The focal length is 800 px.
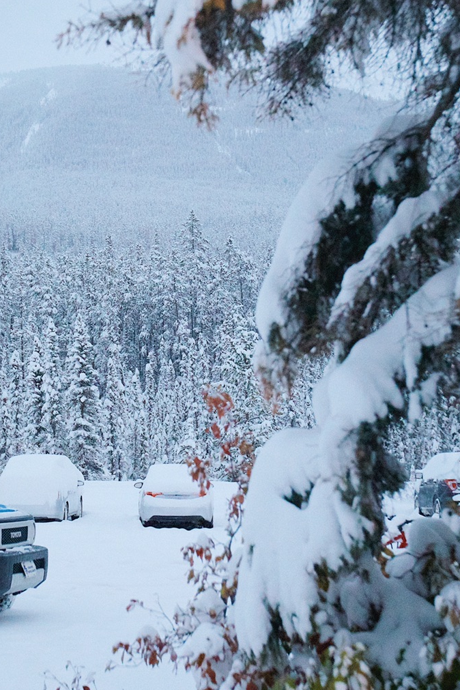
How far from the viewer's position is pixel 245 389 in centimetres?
3504

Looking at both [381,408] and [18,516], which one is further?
[18,516]

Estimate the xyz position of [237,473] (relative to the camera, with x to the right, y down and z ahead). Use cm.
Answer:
(4, 70, 444)

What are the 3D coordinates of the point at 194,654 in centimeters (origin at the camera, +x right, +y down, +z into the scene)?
(-17, 143, 382)

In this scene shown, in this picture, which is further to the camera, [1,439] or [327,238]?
[1,439]

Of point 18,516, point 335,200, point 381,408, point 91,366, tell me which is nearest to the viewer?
point 381,408

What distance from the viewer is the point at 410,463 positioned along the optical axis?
4264 mm

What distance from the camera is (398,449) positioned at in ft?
12.1

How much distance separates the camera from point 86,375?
50.8m

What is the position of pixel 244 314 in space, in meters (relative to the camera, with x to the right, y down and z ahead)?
(1.32, -2.97, 75.54)

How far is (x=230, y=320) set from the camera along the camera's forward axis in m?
67.6

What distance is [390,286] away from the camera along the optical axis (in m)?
3.48

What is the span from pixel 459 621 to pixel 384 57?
2.42 metres

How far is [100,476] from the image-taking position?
168ft

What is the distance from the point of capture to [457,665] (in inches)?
125

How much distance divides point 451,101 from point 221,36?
1.19 m

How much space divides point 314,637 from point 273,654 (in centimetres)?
18

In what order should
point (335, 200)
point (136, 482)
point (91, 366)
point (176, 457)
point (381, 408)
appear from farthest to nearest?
point (176, 457), point (91, 366), point (136, 482), point (335, 200), point (381, 408)

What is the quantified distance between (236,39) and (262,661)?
2.55 m

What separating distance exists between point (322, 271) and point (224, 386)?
48.2 inches

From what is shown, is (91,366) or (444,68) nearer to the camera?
(444,68)

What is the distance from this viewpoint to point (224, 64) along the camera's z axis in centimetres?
325

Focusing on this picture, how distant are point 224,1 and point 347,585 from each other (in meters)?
2.46
